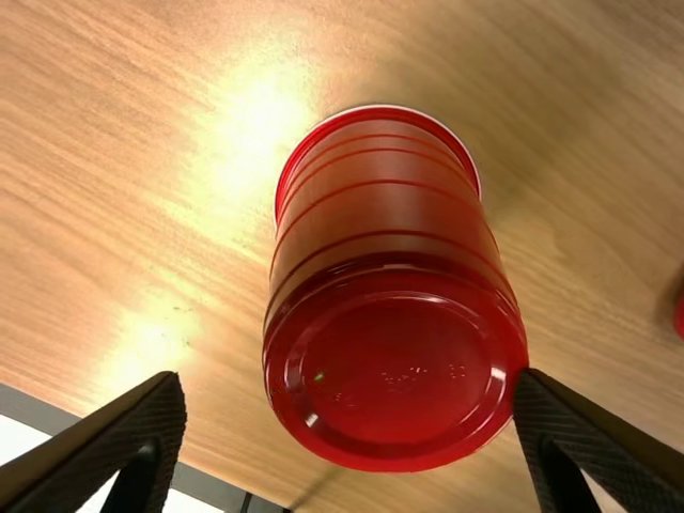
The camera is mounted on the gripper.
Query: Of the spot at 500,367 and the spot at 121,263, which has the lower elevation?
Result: The spot at 121,263
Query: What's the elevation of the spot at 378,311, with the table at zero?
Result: 11.7 centimetres
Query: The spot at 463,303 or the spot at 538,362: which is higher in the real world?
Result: The spot at 463,303
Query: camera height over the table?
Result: 18.8 centimetres
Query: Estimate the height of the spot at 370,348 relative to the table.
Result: 11.7 centimetres
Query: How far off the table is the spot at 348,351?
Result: 11.7 centimetres
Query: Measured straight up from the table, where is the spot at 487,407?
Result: 11.6 centimetres
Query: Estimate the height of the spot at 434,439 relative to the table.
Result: 11.6 centimetres
